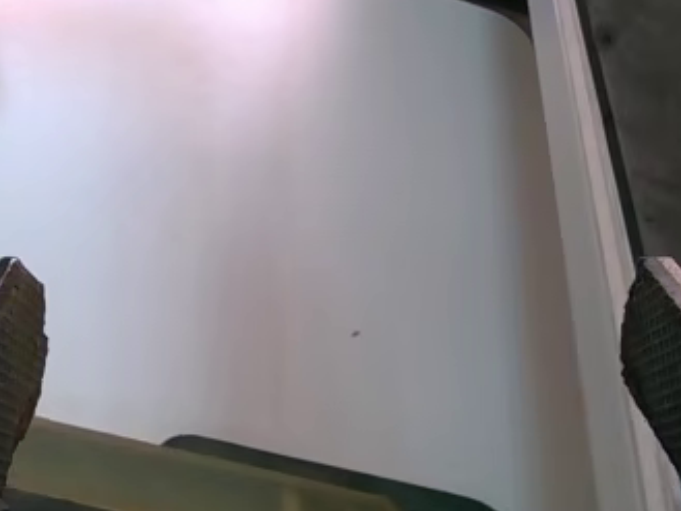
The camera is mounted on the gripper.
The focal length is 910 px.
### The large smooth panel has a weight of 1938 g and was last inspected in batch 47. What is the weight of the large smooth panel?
The large smooth panel weighs 1938 g.

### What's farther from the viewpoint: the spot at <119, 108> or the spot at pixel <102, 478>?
the spot at <119, 108>

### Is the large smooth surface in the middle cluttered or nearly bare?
It is nearly bare, with just a tiny dark speck on it.

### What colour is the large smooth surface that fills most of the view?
The large smooth surface is white to pale grey.

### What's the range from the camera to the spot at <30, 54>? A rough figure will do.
70 centimetres

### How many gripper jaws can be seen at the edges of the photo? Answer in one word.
Two

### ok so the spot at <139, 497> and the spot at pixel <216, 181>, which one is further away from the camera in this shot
the spot at pixel <216, 181>

